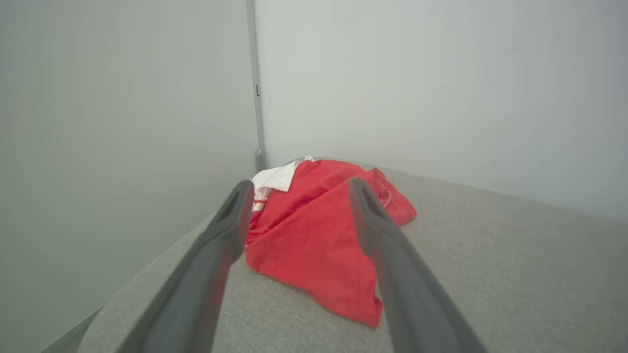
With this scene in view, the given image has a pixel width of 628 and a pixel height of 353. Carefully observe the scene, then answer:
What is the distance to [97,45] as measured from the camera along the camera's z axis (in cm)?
41.9

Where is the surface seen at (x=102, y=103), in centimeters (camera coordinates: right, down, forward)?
(-39.8, -12.6, 44.3)

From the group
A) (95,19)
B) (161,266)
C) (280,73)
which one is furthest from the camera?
(280,73)

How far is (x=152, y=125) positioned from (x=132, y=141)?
0.183 feet

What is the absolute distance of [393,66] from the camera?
607 mm

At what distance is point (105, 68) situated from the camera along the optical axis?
437 millimetres

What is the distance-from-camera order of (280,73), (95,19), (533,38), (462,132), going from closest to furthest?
1. (95,19)
2. (533,38)
3. (462,132)
4. (280,73)

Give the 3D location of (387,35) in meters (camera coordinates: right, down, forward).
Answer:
(0.187, -0.331, 0.586)

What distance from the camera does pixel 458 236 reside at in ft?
1.029

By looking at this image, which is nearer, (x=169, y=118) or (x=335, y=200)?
(x=335, y=200)

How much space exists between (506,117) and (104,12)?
854 millimetres

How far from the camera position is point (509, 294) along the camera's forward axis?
0.774 feet

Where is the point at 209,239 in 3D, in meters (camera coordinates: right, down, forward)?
(-0.032, 0.022, 0.074)

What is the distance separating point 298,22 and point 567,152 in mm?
736

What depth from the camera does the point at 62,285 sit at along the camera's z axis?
16.96 inches

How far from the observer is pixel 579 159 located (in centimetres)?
50.2

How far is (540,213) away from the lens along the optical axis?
0.365 meters

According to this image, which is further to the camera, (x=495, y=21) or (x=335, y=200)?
(x=495, y=21)

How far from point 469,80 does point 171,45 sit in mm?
692

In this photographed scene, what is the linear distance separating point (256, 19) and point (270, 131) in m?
0.351

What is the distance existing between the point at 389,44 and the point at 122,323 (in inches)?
27.63

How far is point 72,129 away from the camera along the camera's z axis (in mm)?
410

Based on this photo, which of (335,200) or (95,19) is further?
(95,19)
